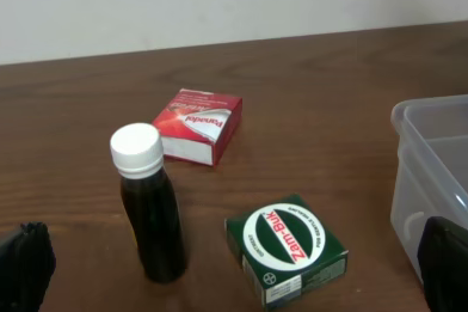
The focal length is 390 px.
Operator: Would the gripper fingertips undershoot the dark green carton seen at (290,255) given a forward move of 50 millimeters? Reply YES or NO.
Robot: YES
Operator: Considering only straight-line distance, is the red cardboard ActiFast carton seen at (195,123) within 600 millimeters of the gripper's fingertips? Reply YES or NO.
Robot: YES
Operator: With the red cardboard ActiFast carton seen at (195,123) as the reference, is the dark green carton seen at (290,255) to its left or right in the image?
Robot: right
